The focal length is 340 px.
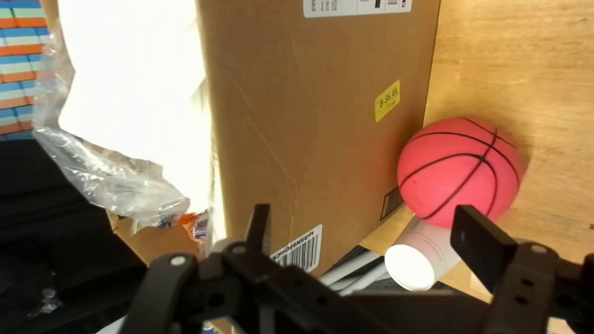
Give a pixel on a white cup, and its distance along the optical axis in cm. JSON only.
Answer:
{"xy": [424, 255], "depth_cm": 36.7}

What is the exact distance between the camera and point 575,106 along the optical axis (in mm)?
326

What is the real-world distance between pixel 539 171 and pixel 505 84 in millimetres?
100

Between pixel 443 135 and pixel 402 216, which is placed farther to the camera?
pixel 402 216

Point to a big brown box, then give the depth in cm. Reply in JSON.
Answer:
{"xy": [297, 116], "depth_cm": 25.7}

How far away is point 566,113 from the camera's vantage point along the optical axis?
1.089 feet

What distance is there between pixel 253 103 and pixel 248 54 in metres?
0.03

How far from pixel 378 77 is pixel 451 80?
0.12 metres

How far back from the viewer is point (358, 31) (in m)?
0.28

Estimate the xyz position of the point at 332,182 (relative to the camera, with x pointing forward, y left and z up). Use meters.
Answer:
(0.325, -0.032, -0.013)

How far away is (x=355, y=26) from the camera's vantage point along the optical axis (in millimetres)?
273

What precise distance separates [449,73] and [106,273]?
107.8cm

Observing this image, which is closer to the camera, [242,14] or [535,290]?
[535,290]

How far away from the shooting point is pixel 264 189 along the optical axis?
256mm

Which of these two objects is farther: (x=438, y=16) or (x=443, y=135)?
(x=438, y=16)

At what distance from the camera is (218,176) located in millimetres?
221

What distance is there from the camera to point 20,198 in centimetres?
90.3

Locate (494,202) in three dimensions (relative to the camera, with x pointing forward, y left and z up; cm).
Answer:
(33.3, -19.2, -3.3)

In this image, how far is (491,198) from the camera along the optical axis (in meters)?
0.33
